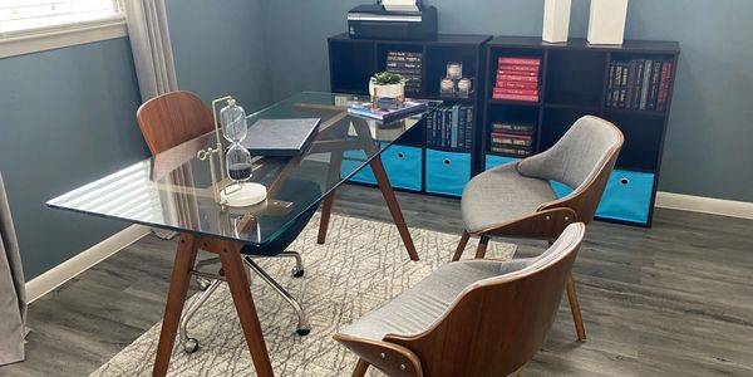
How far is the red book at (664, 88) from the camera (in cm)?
277.7
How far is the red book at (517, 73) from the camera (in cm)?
304.4
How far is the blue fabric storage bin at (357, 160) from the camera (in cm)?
195.9
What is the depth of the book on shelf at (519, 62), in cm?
303.2
